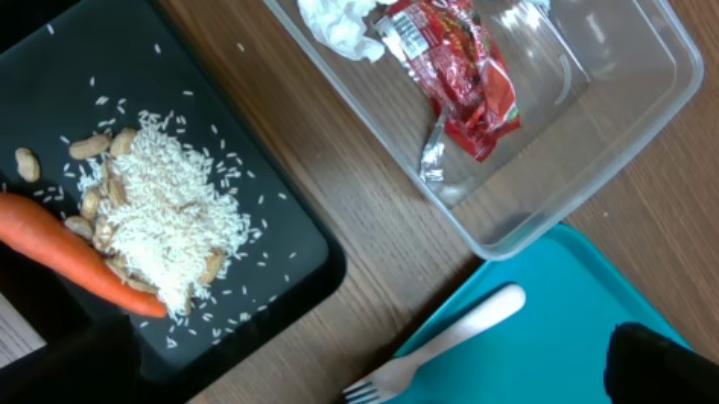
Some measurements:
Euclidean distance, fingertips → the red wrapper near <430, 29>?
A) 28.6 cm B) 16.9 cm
A
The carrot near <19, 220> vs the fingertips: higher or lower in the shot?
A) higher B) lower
A
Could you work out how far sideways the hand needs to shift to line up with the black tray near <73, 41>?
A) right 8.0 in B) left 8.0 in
B
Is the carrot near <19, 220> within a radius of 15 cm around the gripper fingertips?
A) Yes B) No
B
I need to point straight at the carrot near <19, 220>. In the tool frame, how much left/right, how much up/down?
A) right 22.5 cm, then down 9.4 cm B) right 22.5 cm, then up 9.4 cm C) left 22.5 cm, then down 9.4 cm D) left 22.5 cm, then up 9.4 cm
C
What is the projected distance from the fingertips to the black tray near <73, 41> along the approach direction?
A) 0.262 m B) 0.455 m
A
